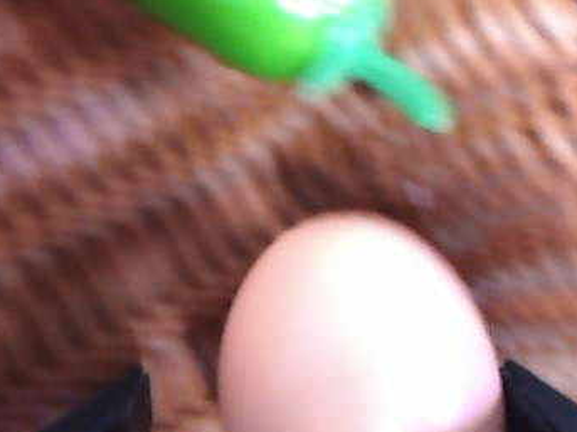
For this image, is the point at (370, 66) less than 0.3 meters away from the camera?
Yep
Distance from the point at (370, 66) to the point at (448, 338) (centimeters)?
Roughly 4.4 centimeters
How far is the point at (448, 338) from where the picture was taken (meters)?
Roughly 0.106 meters
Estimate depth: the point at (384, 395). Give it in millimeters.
Roughly 100 millimeters
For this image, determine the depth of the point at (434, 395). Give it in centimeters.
Roughly 10.1 centimeters
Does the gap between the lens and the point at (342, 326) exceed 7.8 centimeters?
Yep
